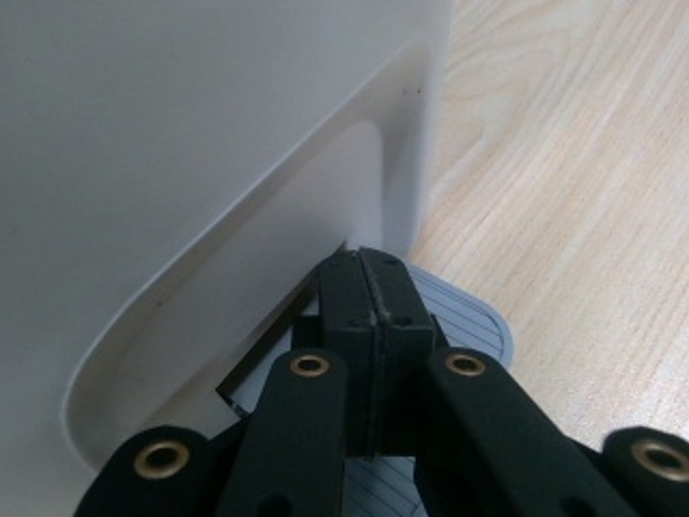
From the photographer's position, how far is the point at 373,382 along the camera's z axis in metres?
0.076

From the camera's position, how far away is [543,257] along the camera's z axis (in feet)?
0.435

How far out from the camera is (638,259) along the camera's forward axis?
5.08 inches

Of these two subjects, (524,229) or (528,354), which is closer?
(528,354)

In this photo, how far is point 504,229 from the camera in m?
0.140

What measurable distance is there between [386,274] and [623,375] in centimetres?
6.6

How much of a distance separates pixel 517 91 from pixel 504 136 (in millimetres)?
26

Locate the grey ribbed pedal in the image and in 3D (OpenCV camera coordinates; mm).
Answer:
(474, 324), at (32, 16, 116)

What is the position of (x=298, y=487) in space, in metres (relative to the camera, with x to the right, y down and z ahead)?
(-0.005, 0.024, 0.048)

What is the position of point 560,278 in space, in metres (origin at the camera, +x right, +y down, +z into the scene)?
(0.058, 0.005, 0.128)

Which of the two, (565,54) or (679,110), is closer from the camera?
(679,110)

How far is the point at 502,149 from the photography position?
0.159m

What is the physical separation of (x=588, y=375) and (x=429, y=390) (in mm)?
63

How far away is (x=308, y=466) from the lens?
0.050 m

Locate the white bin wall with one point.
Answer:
(128, 162)

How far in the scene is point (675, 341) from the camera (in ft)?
0.378

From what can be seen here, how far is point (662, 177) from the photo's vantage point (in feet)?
0.474

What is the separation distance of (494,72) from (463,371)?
0.492 feet

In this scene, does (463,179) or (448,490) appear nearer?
(448,490)
